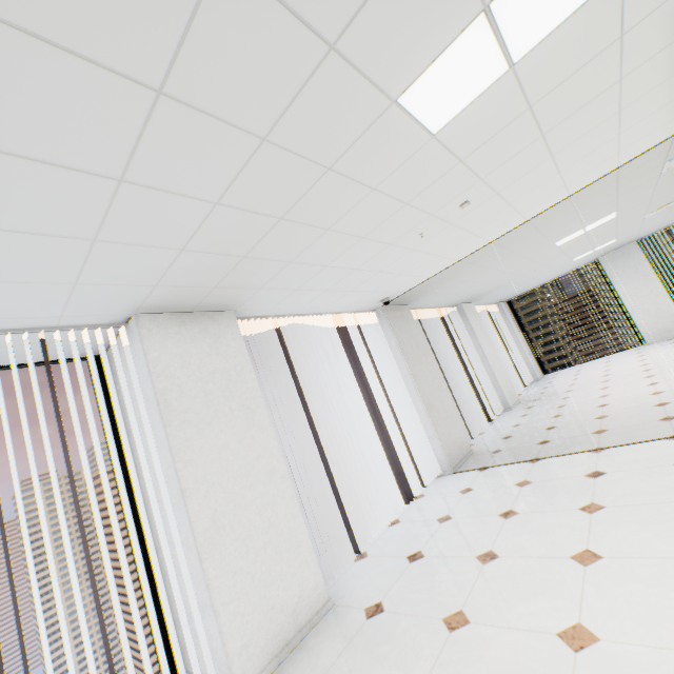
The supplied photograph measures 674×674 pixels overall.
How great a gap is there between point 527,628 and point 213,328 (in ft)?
10.9

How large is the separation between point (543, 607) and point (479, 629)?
44cm

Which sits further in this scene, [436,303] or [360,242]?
[436,303]

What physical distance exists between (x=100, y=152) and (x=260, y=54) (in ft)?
2.57

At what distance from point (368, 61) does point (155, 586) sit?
4157 millimetres

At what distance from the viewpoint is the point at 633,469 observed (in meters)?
3.42

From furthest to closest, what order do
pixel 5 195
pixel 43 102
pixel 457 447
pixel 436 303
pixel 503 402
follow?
pixel 503 402 → pixel 436 303 → pixel 457 447 → pixel 5 195 → pixel 43 102

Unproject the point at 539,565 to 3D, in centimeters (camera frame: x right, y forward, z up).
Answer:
(154, 256, -174)

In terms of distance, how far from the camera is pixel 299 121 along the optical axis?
5.44 ft

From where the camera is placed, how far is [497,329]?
12.3m

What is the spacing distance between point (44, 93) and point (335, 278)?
2884 mm

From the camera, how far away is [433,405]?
5.84m

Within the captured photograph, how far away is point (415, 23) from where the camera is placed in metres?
1.41

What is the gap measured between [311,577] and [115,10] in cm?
380

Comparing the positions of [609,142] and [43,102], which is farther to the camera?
[609,142]

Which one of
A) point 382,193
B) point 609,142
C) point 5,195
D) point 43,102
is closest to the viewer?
point 43,102

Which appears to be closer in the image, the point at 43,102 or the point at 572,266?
the point at 43,102

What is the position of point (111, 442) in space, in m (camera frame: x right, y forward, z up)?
(-2.15, 3.21, -1.01)

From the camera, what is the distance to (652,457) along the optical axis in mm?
3496

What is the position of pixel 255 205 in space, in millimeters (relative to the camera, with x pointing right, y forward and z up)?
(-517, 2137, 831)

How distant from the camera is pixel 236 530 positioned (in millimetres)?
2775

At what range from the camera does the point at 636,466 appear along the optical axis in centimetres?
345

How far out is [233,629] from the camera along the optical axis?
2.48 meters
